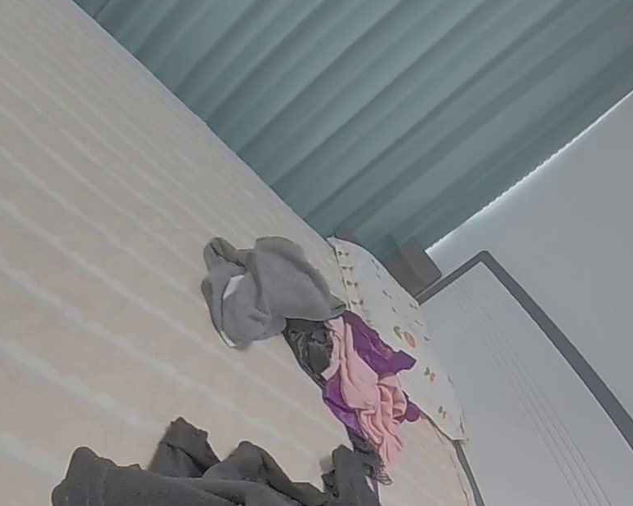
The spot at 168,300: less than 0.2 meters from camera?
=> no
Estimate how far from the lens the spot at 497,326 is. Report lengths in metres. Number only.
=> 1.36
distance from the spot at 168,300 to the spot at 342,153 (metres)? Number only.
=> 1.39
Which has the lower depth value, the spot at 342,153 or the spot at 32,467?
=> spot at 32,467
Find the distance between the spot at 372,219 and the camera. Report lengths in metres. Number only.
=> 1.93
